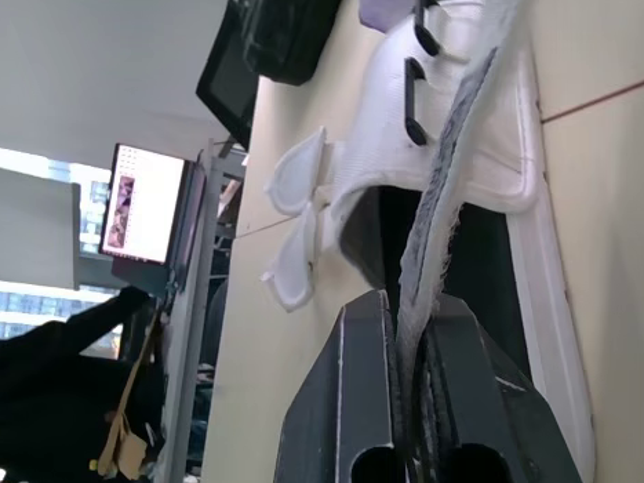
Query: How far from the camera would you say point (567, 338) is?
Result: approx. 16.6 cm
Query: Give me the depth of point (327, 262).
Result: approx. 42.7 cm
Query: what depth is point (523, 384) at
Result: approx. 6.6 cm
